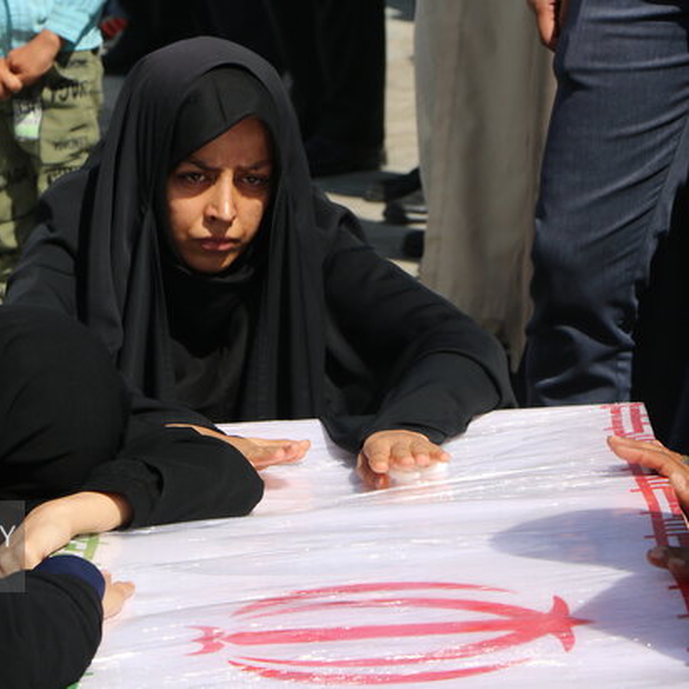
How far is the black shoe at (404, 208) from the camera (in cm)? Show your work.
Edges: (382, 210), (427, 210)
Actual size across the view ≈ 15.5 cm
Size in the image = 427 − 382 = 45 px
Focal length ≈ 3250 px
Depth = focal length × actual size ÷ size in the image = 3250 × 15.5 ÷ 45 = 1119.4 cm
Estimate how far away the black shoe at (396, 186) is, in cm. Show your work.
Edges: (363, 197), (420, 177)
Actual size across the view ≈ 22.3 cm
Size in the image = √((420 − 363)² + (197 − 177)²) = 60 px
Depth = focal length × actual size ÷ size in the image = 3250 × 22.3 ÷ 60 = 1207.9 cm
